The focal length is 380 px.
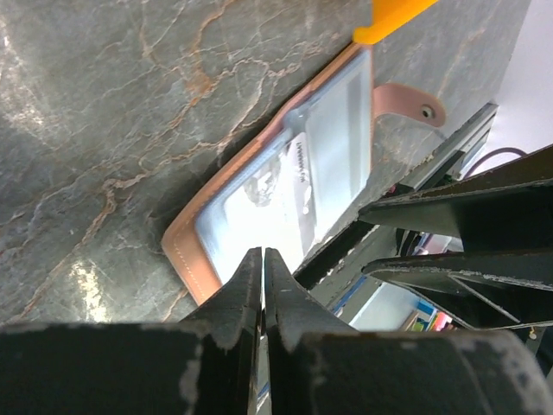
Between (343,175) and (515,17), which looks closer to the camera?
(343,175)

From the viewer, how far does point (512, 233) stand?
0.196 m

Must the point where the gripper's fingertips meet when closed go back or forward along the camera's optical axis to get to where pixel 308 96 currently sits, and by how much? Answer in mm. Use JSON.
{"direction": "forward", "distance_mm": 27}

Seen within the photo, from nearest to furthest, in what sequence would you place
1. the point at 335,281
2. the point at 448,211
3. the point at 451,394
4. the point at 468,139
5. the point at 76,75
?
the point at 451,394
the point at 76,75
the point at 448,211
the point at 335,281
the point at 468,139

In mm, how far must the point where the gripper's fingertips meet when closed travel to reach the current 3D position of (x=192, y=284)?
34

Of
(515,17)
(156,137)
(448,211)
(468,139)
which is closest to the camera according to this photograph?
(156,137)

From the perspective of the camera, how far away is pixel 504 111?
2.175 ft

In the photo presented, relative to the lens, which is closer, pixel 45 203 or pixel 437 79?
pixel 45 203

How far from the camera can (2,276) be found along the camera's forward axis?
0.327 ft

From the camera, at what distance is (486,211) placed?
0.189 metres

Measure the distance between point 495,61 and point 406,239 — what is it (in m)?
0.283

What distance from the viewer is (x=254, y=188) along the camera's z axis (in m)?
0.160

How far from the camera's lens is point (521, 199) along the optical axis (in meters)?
0.179

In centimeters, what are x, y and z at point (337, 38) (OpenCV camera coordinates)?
(3.0, -8.3, 18.4)

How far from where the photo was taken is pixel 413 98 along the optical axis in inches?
8.88

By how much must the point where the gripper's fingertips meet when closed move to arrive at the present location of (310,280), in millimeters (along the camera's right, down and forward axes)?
(31, 37, 139)

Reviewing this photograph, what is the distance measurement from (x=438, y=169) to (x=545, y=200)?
30.2cm

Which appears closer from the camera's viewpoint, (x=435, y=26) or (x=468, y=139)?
(x=435, y=26)

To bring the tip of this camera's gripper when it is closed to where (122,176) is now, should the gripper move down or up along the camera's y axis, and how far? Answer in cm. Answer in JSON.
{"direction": "up", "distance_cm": 2.9}

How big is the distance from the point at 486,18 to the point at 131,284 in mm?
429

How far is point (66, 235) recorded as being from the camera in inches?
4.35

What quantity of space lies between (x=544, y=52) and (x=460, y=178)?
0.833ft

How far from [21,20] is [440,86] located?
349mm

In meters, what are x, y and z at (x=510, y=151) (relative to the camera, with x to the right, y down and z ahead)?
(0.417, -0.099, 0.674)

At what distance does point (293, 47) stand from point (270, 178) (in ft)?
0.186

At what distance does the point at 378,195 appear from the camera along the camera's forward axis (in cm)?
32.9

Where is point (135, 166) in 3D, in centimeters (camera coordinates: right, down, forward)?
(-4.6, -1.3, 12.0)
